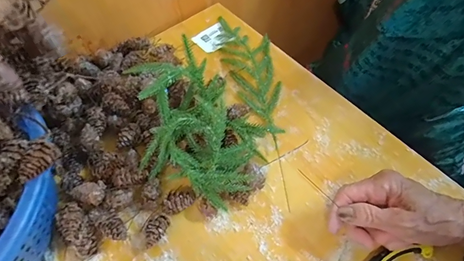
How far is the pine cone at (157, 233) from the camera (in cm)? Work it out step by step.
Edges: (165, 214), (146, 248)
Real span ≈ 4.0 cm
Span in pixels = √((165 - 146)² + (248 - 214)²) = 39 px
Focal length ≈ 340 px
Distance from the camera = focal length · real span / span in pixels = 340 · 4.0 / 39 = 34.9 cm
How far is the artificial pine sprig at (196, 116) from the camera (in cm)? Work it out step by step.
Edges: (132, 66), (243, 191)
Real span ≈ 19.3 cm
Span in pixels = √((243 - 132)² + (191 - 66)²) = 167 px
Distance from the camera = focal length · real span / span in pixels = 340 · 19.3 / 167 = 39.3 cm
